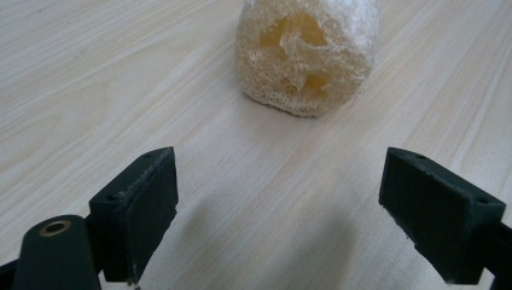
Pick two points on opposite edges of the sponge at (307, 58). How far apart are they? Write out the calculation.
Physical span ~ 6.0 cm
Edge pixels: (234, 58), (373, 58)
Span in pixels = 373 - 234 = 139 px
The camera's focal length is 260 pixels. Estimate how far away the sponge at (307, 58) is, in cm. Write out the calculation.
Distance = focal length * physical span / span in pixels = 260 * 6.0 / 139 = 11.2 cm
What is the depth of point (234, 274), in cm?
10.6
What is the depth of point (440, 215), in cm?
7.0
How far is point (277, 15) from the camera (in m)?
0.098
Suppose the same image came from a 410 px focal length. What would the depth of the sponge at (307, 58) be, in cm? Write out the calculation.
Distance = focal length * physical span / span in pixels = 410 * 6.0 / 139 = 17.7 cm
